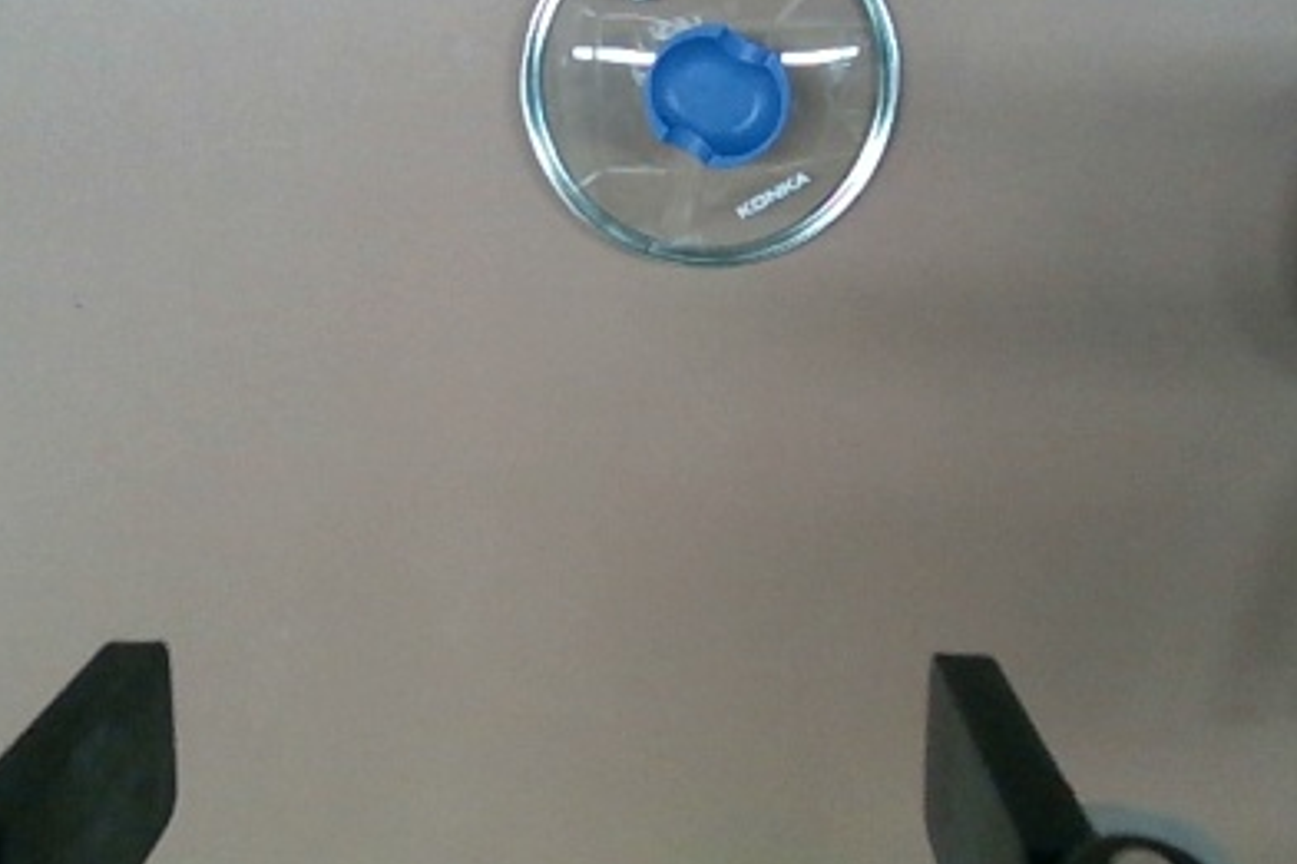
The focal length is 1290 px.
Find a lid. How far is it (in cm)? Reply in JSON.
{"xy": [716, 74], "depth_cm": 54.3}
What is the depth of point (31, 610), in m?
0.656
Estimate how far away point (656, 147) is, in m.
0.603
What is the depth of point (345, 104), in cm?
60.0
